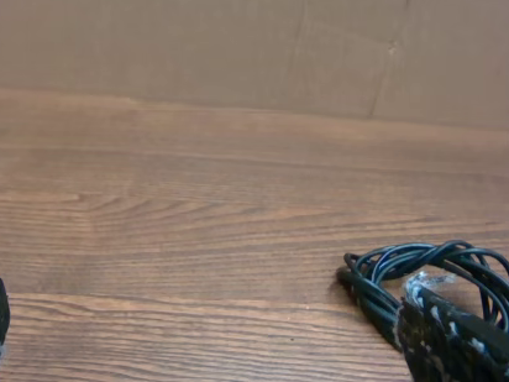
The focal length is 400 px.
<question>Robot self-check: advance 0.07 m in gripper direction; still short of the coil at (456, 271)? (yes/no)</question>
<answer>yes</answer>
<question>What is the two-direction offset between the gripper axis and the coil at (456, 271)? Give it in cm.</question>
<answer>right: 19.0, then down: 13.9</answer>
